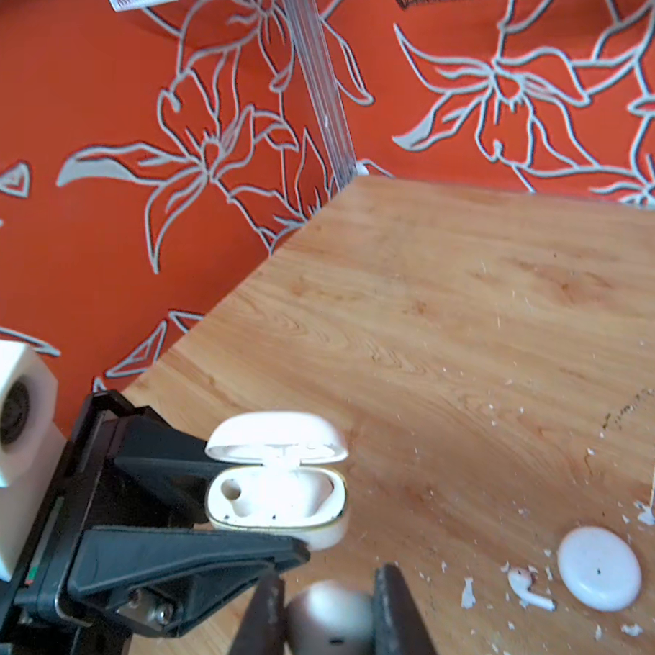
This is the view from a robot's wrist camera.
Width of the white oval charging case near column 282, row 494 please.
About 5.0 centimeters.

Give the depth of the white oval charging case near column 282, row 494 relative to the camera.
That's 17.6 centimeters.

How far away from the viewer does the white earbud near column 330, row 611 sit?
Roughly 8.4 centimeters.

